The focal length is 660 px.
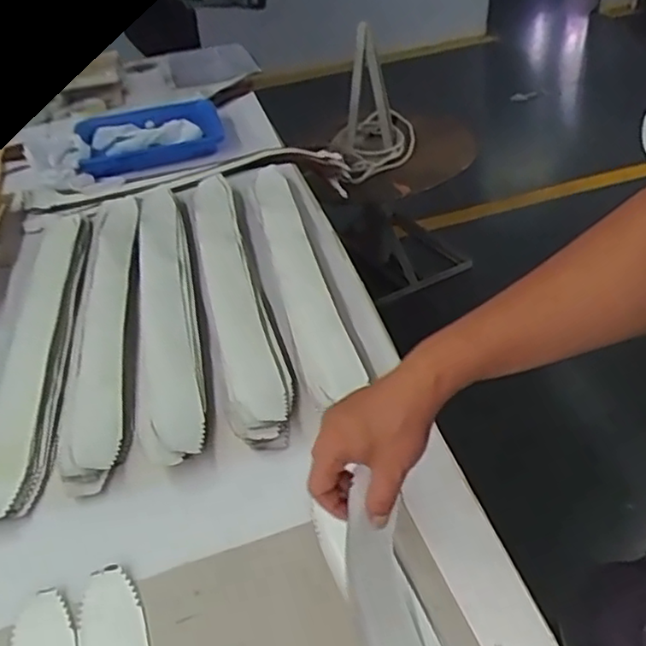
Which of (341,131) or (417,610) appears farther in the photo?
(341,131)

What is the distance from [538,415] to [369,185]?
1.19 metres

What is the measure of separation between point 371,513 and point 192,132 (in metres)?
0.88

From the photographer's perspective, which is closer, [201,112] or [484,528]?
[484,528]

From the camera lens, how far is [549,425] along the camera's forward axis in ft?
1.71

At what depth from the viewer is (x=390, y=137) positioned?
6.495ft

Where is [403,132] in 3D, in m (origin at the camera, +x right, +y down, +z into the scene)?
(0.252, -0.592, 2.070)

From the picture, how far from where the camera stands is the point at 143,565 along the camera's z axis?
574 millimetres

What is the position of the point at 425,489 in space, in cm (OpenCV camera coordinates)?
(8.4, 13.7, 54.6)

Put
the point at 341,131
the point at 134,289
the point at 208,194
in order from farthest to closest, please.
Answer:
the point at 341,131 → the point at 208,194 → the point at 134,289

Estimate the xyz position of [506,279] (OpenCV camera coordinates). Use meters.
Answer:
(0.591, -0.139, 2.142)

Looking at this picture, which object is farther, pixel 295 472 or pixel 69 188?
pixel 69 188

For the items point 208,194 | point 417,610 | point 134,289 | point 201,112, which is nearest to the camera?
point 417,610

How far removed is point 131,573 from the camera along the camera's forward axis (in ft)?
1.87

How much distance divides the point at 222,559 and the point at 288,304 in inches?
11.63

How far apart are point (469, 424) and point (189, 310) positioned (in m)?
0.41

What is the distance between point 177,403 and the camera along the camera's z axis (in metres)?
0.69

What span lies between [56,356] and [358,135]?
1.31 meters

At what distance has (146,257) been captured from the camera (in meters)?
0.88

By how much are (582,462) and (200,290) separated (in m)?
0.55

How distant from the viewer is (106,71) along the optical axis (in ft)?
4.76

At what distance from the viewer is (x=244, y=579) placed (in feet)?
1.83

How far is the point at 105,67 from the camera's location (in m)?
1.43
